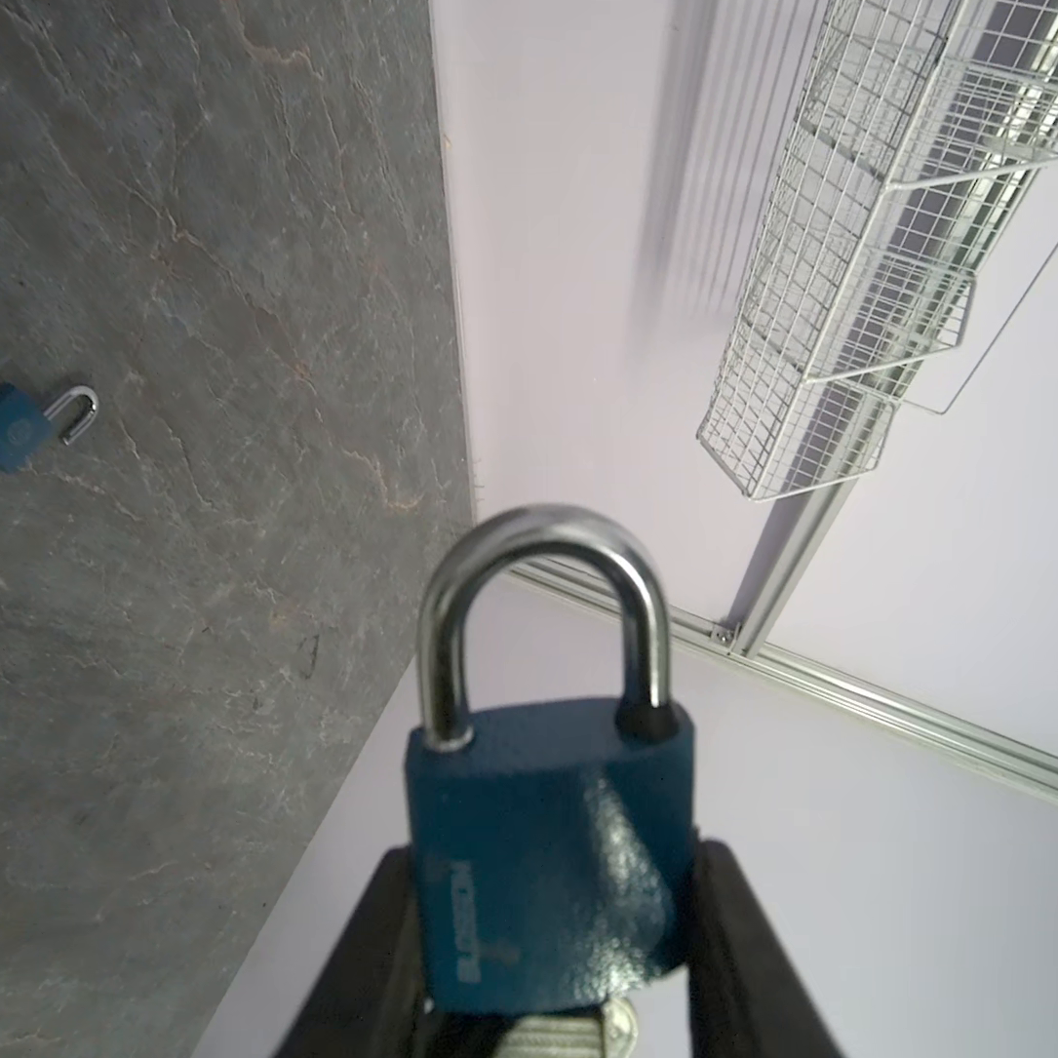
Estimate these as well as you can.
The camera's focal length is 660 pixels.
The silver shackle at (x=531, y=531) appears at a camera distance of 7.8 centimeters.
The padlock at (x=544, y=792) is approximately 3.6 centimeters in width.
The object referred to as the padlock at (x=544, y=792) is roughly 6.1 centimeters long.
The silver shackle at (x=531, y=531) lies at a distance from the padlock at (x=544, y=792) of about 2.9 centimeters.
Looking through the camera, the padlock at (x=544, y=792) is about 7.8 centimeters away.
